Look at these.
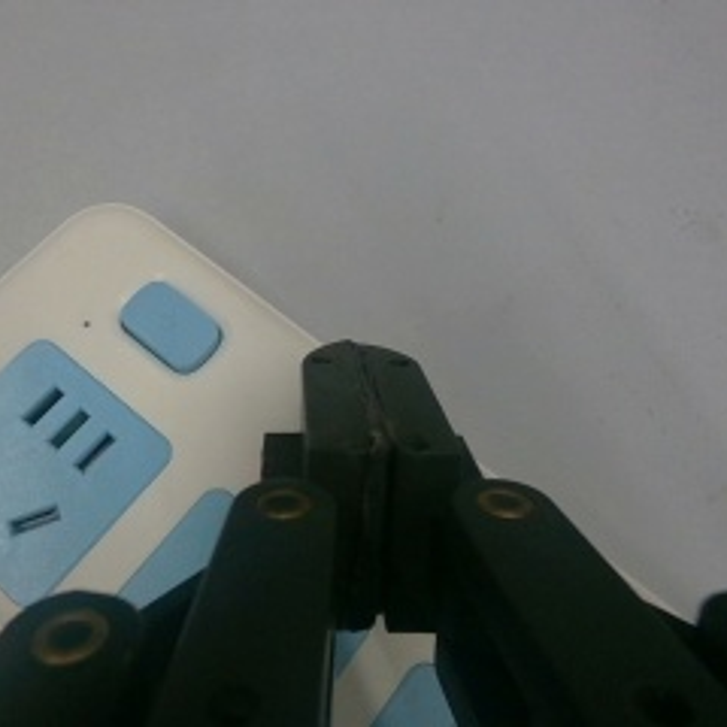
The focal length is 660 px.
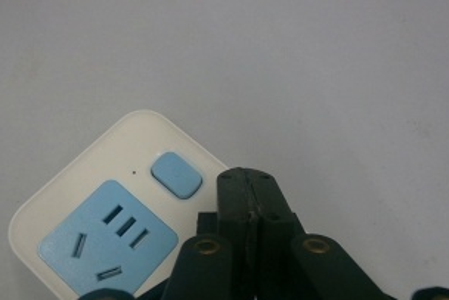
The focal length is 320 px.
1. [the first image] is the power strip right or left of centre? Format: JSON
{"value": "left"}
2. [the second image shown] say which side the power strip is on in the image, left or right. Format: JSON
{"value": "left"}
